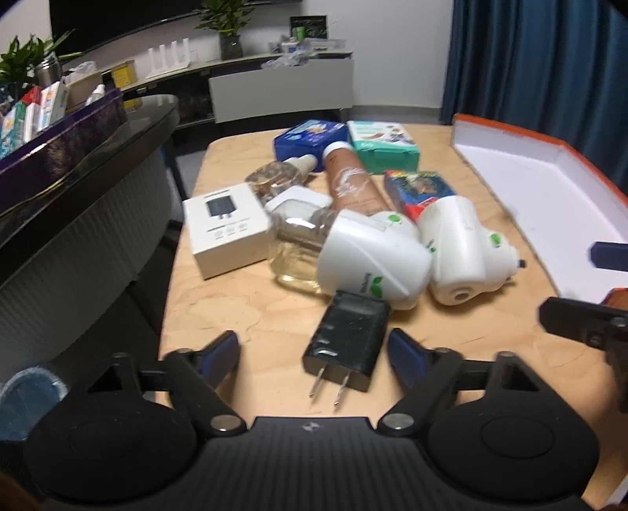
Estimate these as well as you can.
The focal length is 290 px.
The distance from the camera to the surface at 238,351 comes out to 5 inches.
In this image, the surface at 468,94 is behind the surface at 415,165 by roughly 37 inches.
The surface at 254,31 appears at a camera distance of 42 inches.
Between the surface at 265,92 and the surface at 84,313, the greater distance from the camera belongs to the surface at 265,92.
